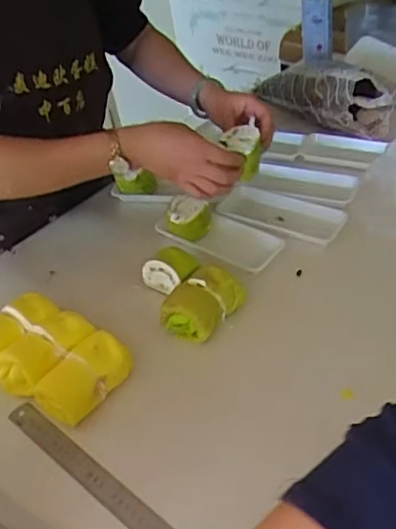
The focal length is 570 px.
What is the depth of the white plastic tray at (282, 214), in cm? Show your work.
Edge pixels: (222, 199), (341, 230)
Actual size ≈ 18.4 cm
Apparent size = sqrt((341 - 222)^2 + (230 - 199)^2) = 123 px
Distance = focal length * actual size / apparent size = 570 * 18.4 / 123 = 85.3 cm
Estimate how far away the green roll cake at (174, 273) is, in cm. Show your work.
Edge pixels: (147, 286), (187, 251)
Actual size ≈ 7.1 cm
Apparent size = sqrt((187 - 147)^2 + (286 - 251)^2) = 53 px
Distance = focal length * actual size / apparent size = 570 * 7.1 / 53 = 76.4 cm
